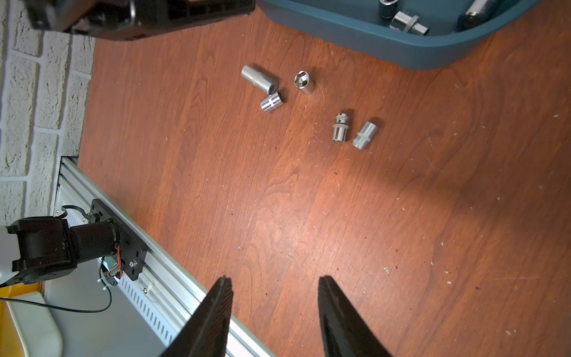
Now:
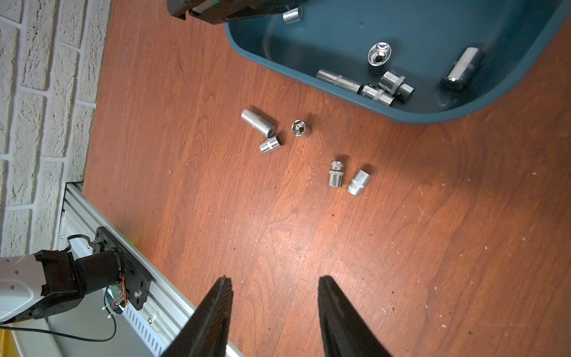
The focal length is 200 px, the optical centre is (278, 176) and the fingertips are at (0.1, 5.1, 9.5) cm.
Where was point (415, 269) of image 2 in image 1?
[421, 225]
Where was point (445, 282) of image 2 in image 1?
[452, 237]
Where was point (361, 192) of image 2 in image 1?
[366, 146]
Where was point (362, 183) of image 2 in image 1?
[369, 135]
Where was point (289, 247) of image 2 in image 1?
[289, 210]
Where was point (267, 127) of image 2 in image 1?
[269, 83]
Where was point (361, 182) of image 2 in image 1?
[368, 134]
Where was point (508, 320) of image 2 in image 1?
[519, 273]
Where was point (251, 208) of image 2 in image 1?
[250, 171]
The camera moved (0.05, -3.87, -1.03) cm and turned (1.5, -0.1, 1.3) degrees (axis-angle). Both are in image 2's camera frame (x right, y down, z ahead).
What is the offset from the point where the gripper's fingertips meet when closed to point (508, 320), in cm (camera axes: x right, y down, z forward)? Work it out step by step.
Same point in image 1: (519, 273)
Lens distortion: small, but non-square pixels can throw off triangulation
Depth ≈ 15.9 cm
Right of the camera ≈ 18.4 cm
Down from the camera ≈ 10.7 cm
From the fingertips = (right, down, depth) - fingertips = (18.4, 10.7, 15.9) - (0.1, 5.1, 9.5) = (18.3, 5.6, 6.4) cm
If I closed now, would that point be between the fingertips? no
